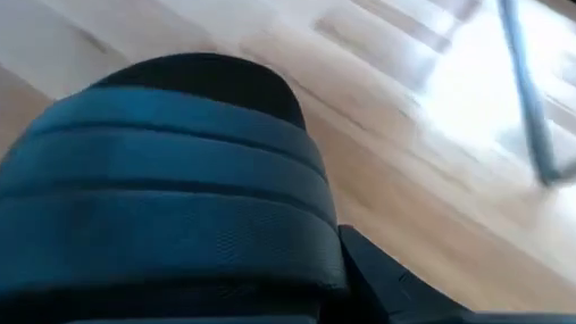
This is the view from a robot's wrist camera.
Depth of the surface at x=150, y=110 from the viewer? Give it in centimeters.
8.4
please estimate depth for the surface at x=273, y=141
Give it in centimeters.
8.9
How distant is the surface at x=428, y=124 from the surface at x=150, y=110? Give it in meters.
0.181
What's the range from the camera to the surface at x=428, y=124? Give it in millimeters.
223
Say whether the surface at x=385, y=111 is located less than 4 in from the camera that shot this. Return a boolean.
false
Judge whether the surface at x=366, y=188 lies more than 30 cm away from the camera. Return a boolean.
false
